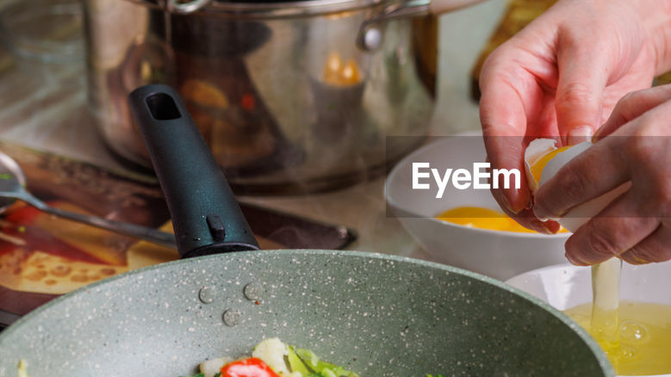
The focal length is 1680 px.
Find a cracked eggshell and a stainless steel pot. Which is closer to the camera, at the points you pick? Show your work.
Cracked eggshell: pixel (551, 166), depth ≈ 79.2 cm
Stainless steel pot: pixel (274, 25), depth ≈ 92.0 cm
Comparison: 79.2 < 92.0
Closer to the camera: cracked eggshell
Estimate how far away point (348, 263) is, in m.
0.763
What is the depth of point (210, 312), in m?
0.755
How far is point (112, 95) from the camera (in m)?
0.977
